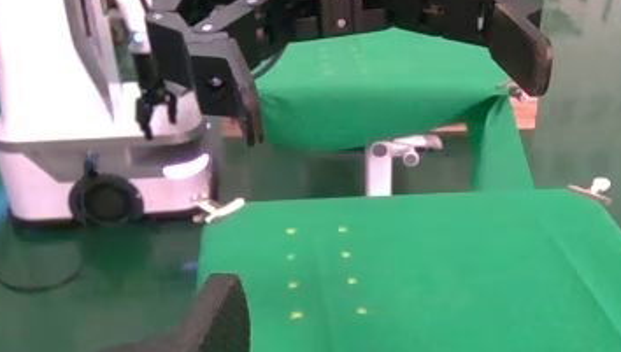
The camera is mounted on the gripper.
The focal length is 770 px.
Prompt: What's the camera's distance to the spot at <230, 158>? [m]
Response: ~2.443 meters

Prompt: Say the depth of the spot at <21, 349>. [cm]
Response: ~168.3 centimeters

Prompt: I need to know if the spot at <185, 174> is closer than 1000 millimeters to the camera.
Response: no

